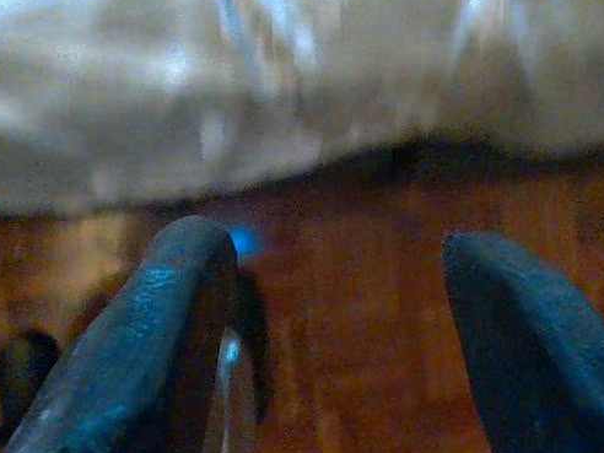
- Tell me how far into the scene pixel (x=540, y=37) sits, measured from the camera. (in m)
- 0.229 m
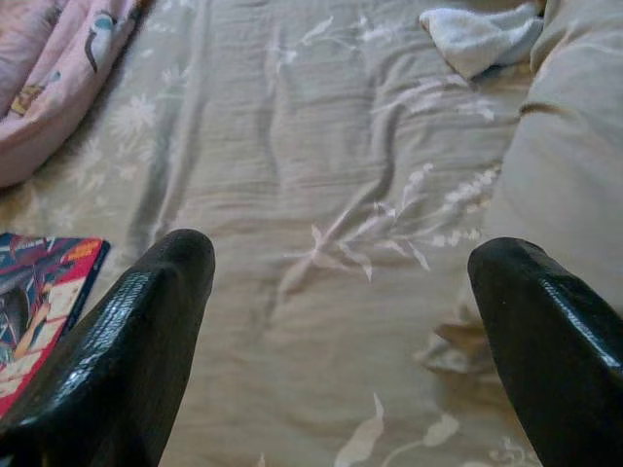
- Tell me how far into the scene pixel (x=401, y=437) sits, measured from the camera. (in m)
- 0.305 m
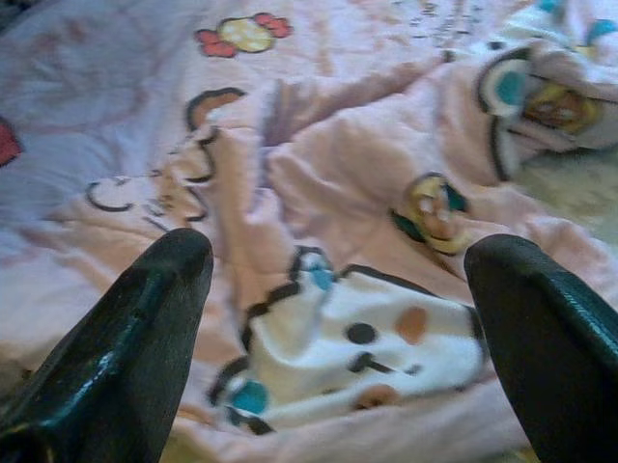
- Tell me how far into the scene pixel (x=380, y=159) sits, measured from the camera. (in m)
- 0.309 m
